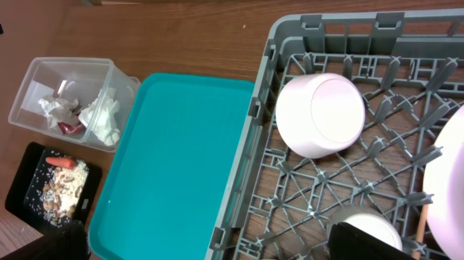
Measure how far the round pink plate at pixel (445, 174) is from the gripper's fingertips. Measure in centimeters. Leave out the unit.

34.4

